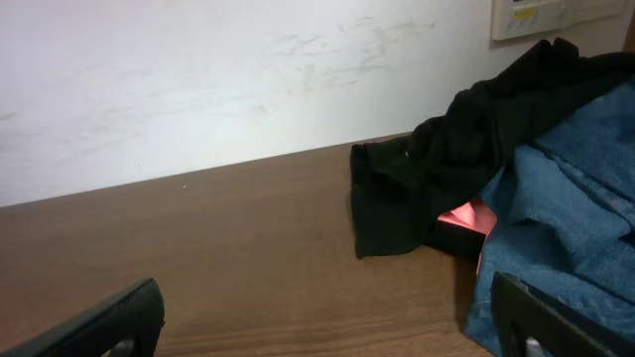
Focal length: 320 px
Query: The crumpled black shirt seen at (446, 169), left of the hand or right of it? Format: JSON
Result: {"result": "right"}
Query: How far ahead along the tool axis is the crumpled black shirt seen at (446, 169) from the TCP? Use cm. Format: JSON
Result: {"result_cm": 23.5}
